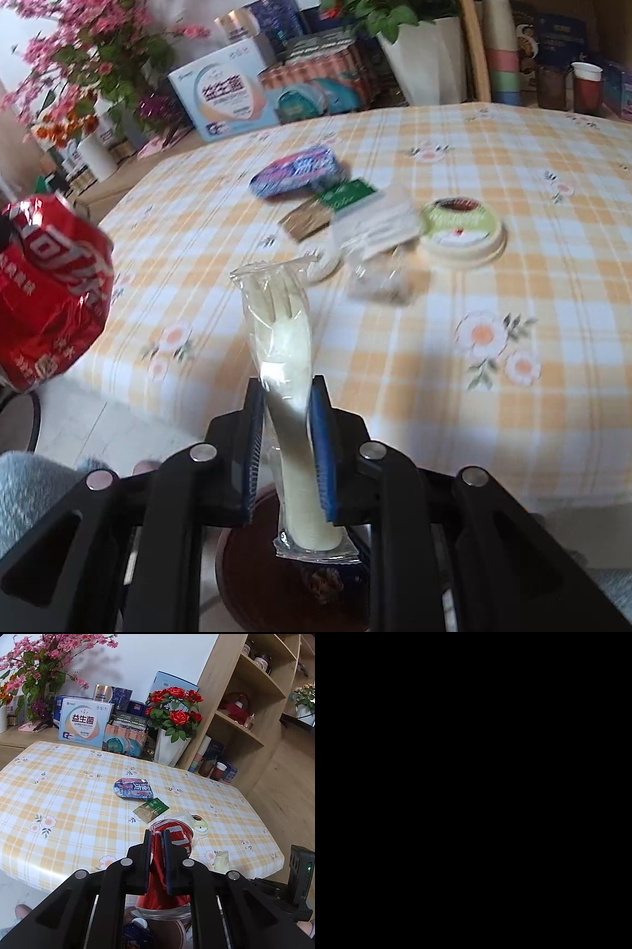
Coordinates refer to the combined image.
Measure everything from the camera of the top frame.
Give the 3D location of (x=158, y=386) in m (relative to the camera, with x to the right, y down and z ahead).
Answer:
(-0.140, 0.064, 0.274)

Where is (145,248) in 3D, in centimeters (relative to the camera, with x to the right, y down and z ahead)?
(-24.8, -9.8, 44.0)

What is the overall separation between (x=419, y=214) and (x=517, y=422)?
18.9 centimetres

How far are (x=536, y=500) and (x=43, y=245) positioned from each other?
311mm

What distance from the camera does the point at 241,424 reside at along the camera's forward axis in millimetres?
92

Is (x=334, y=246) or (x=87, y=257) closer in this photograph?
(x=87, y=257)

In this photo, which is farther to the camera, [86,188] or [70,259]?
[86,188]

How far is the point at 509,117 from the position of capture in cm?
40.5

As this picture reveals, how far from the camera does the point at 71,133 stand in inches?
34.20

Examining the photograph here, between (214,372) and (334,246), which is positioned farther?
(334,246)

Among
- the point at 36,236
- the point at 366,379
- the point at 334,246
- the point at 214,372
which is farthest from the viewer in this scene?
the point at 334,246

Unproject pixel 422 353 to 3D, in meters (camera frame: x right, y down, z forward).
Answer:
(0.074, 0.025, 0.223)

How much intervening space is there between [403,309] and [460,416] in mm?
94

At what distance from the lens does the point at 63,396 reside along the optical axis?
1.02 meters

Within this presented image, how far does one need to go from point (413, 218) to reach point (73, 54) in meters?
1.15

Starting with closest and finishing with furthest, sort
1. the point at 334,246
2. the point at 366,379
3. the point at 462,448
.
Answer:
the point at 462,448, the point at 366,379, the point at 334,246

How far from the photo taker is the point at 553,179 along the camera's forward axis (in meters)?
0.29

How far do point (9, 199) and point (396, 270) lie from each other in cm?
185.0

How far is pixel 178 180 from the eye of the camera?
0.58 metres

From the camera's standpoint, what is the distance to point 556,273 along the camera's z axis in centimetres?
22.4

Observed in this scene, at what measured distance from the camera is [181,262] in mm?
382

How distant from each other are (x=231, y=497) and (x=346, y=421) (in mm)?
41

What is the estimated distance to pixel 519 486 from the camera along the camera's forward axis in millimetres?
156
